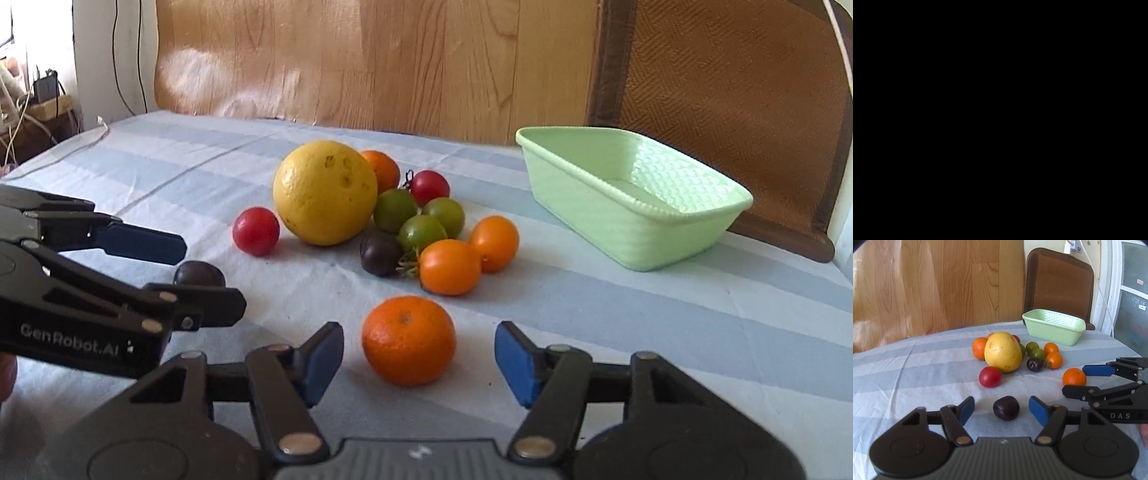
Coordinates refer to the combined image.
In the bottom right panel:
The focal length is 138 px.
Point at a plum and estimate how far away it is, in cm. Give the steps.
Pixel: (1006, 410)
Endpoints: (994, 413), (1019, 404)
Apparent span = √((1019 - 994)² + (413 - 404)²) = 27 px
Actual span ≈ 2.9 cm
Depth = focal length · actual span / apparent span = 138 · 2.9 / 27 = 14.8 cm
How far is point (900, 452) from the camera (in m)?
0.04
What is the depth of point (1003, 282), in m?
0.40
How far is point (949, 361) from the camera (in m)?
0.24
